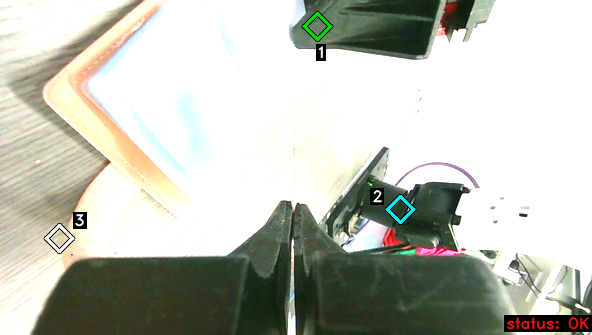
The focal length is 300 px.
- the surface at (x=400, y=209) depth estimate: 42 centimeters.
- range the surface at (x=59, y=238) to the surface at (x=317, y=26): 16 centimeters.
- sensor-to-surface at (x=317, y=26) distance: 17 centimeters.
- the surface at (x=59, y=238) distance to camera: 13 centimeters.
